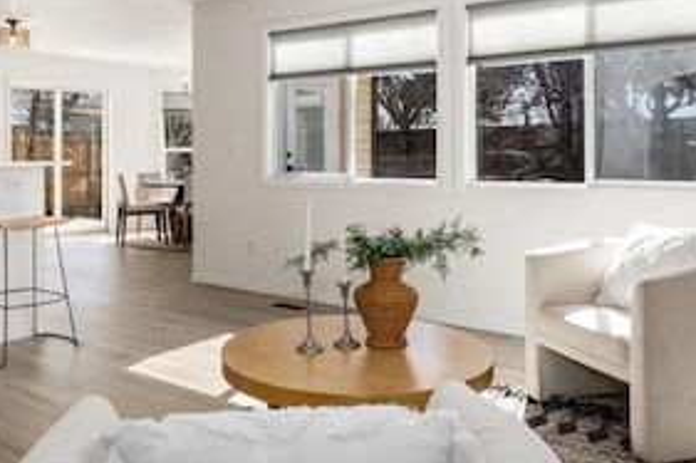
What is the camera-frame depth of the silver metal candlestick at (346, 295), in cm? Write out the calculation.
Edges: (347, 279), (347, 352)
True span across the line of sight ≈ 25.1 cm
Span in pixels = 352 − 279 = 73 px
Focal length ≈ 710 px
Depth = focal length × true span ÷ span in pixels = 710 × 25.1 ÷ 73 = 244.1 cm
